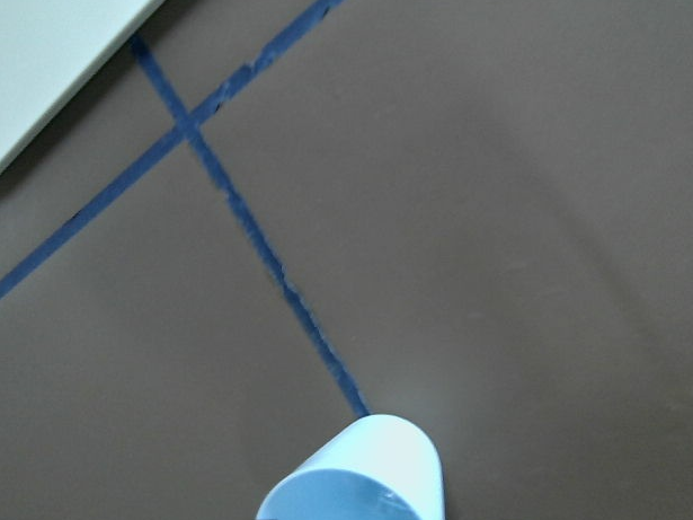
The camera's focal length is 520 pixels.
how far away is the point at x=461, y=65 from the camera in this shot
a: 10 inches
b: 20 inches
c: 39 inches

a

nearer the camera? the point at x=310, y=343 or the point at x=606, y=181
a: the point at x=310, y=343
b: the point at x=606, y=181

b

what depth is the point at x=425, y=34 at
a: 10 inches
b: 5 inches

a

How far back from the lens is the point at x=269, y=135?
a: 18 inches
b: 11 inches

b

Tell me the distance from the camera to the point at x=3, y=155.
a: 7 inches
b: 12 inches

b

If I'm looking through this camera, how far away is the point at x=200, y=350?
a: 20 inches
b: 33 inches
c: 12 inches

c

